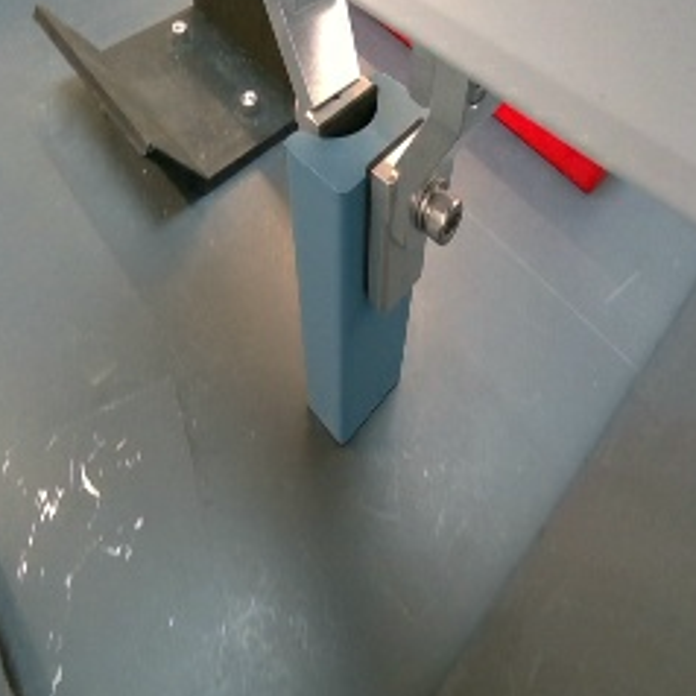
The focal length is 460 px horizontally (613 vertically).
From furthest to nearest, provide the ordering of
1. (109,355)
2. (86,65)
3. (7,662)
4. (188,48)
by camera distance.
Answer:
1. (188,48)
2. (86,65)
3. (109,355)
4. (7,662)

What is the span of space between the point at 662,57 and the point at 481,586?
15.0 cm

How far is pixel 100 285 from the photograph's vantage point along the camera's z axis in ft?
0.719

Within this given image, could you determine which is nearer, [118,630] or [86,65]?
[118,630]

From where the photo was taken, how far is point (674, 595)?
5.19 inches

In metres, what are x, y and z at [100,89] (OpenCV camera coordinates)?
(-0.123, -0.097, 0.224)

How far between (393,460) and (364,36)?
242 millimetres

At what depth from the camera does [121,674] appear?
15.3 cm

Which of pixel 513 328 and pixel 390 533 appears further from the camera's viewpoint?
pixel 513 328

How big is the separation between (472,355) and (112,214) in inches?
7.58

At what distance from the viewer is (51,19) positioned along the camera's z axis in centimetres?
24.7

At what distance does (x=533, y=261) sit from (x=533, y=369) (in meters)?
0.052

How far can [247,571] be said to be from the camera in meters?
0.169

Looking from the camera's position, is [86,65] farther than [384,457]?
Yes

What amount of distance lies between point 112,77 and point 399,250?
8.31 inches

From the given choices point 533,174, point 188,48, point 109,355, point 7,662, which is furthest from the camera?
point 188,48

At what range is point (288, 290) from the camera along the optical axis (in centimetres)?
22.4

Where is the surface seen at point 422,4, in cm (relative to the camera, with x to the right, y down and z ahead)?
(1.2, -4.3, 7.6)

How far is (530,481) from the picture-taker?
0.625 feet

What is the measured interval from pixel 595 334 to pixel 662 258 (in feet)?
0.212

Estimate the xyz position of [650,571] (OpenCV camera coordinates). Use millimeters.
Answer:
(93, 52, 140)

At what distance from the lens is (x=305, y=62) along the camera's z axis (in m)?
0.126

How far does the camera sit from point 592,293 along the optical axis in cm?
23.6
